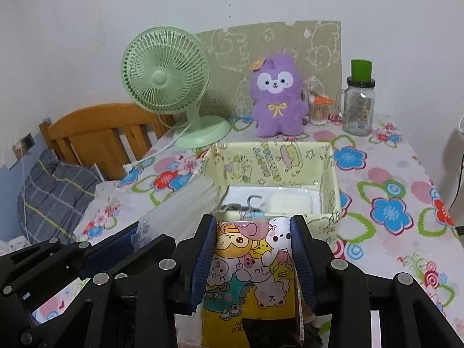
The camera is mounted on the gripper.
**Question:** would the purple plush be more than 25cm across
**Answer:** no

**Question:** Could you check which is nearer to the camera, the purple plush or the cartoon-printed yellow pouch at pixel 251,298? Tell me briefly.
**Answer:** The cartoon-printed yellow pouch is nearer.

**Question:** how far is it the cartoon-printed yellow pouch at pixel 251,298 to the purple plush at pixel 279,111
Tell me briefly.
**Answer:** 48.9cm

